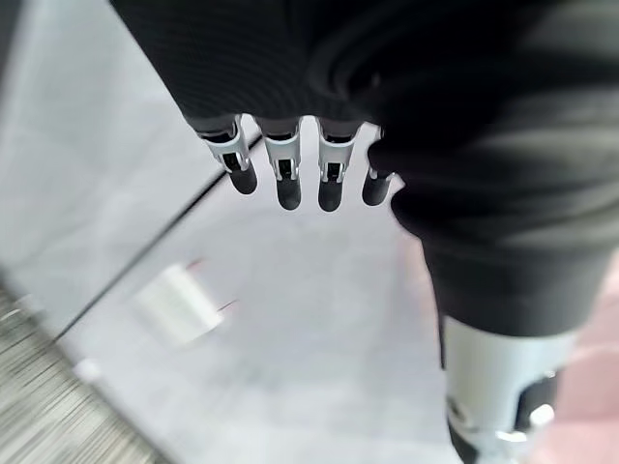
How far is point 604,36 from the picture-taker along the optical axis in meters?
0.04

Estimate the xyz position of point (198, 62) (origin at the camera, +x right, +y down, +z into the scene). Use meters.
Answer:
(-0.028, -0.044, 0.072)

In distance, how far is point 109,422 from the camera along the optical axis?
0.53 m

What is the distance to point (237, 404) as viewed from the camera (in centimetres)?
45.1

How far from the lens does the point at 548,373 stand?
0.08 meters

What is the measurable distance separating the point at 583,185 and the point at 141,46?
97mm

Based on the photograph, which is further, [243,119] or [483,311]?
[243,119]

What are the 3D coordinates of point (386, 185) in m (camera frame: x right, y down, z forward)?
(0.036, -0.033, 0.154)

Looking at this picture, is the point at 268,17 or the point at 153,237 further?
the point at 153,237

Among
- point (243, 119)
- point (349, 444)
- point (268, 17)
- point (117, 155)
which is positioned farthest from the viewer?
point (349, 444)

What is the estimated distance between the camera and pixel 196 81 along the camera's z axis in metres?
0.08

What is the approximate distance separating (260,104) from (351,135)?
2.23 inches

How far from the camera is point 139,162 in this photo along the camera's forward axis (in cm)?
29.9

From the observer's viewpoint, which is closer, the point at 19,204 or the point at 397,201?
the point at 397,201

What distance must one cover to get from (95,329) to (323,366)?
0.40 m

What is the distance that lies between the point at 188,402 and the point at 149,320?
17.5 cm

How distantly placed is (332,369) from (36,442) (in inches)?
18.76

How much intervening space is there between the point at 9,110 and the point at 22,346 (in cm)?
35.9

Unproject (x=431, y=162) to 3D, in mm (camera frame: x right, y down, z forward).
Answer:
(23, -17, 61)

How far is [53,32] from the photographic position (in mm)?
264

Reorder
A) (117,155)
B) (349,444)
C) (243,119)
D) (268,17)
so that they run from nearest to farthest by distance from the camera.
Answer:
(268,17), (243,119), (117,155), (349,444)

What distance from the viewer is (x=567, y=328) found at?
69 millimetres

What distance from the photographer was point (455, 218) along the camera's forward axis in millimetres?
66
